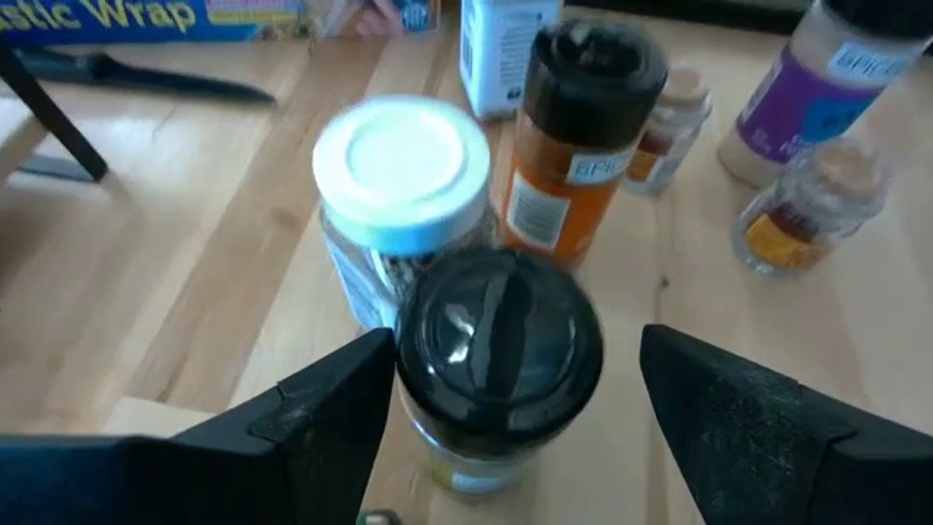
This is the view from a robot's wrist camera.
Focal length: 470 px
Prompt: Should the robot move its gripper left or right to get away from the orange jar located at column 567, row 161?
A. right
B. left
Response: B

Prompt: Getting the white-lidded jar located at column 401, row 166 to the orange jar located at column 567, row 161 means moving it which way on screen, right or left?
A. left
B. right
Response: B

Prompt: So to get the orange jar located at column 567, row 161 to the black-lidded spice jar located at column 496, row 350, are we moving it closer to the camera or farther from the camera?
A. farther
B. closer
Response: B

